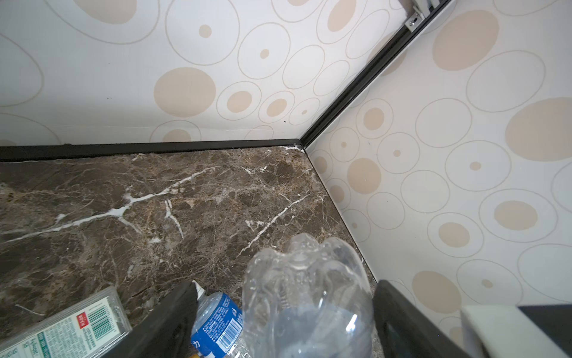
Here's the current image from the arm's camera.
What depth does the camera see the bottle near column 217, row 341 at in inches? about 9.7 inches
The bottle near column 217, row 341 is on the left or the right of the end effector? left
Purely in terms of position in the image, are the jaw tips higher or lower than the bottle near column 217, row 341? higher
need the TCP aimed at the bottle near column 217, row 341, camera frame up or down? down
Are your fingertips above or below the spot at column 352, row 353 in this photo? above
